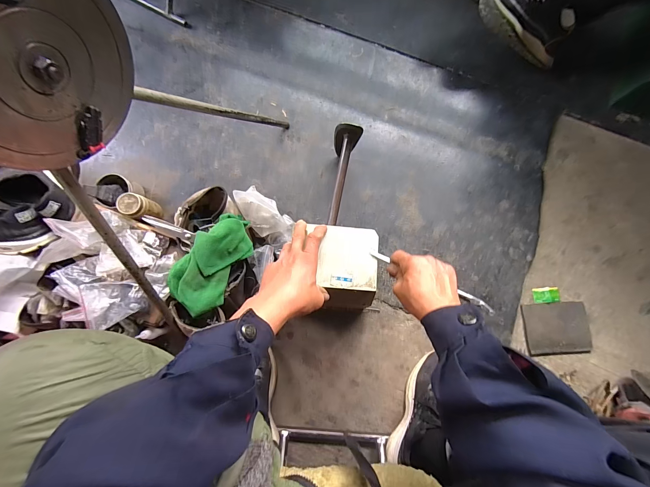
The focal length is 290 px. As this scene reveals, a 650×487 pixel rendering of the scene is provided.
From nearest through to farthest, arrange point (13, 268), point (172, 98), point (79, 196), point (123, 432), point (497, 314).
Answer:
point (123, 432) < point (79, 196) < point (172, 98) < point (13, 268) < point (497, 314)

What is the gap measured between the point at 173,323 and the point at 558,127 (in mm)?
1001

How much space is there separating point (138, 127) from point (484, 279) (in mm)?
889

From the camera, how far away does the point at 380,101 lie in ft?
2.36

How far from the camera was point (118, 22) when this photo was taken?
0.27 m

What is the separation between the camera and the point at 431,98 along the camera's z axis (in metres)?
0.72

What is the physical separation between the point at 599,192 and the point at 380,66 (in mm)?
630

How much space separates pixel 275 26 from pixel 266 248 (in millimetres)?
561

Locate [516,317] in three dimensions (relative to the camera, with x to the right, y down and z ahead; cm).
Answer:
(45.4, 17.7, 68.3)

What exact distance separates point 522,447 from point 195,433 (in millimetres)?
272

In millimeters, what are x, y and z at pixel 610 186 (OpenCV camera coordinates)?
(710, -142, 715)

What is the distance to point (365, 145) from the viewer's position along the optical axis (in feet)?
2.26

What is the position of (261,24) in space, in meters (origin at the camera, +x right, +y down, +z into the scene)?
(-0.156, -0.538, 0.708)

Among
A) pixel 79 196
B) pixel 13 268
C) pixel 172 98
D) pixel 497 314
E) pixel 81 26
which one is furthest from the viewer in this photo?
pixel 497 314

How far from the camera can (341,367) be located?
0.63 m

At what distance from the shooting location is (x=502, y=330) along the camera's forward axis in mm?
670

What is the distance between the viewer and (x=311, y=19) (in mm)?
719

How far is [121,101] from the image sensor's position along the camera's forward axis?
0.31 m

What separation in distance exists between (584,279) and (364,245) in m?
0.61

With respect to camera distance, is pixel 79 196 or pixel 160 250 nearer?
pixel 79 196

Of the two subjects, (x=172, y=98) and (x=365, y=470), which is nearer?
(x=365, y=470)

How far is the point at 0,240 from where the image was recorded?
0.56 meters

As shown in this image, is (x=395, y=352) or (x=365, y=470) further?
(x=395, y=352)
